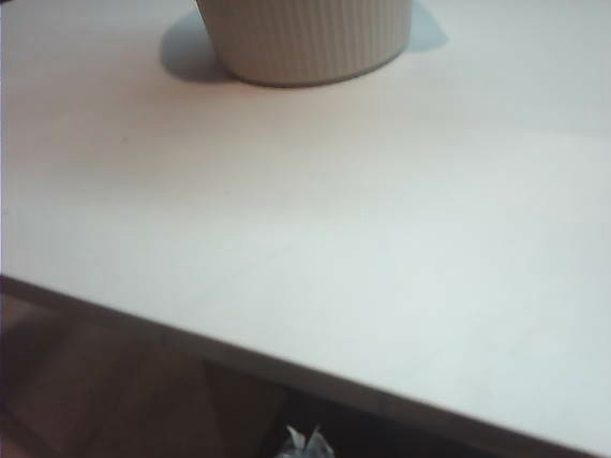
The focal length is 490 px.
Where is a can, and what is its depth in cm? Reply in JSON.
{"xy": [306, 44], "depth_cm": 39.5}
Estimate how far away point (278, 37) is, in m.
0.392
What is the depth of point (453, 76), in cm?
40.7
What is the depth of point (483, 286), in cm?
23.9
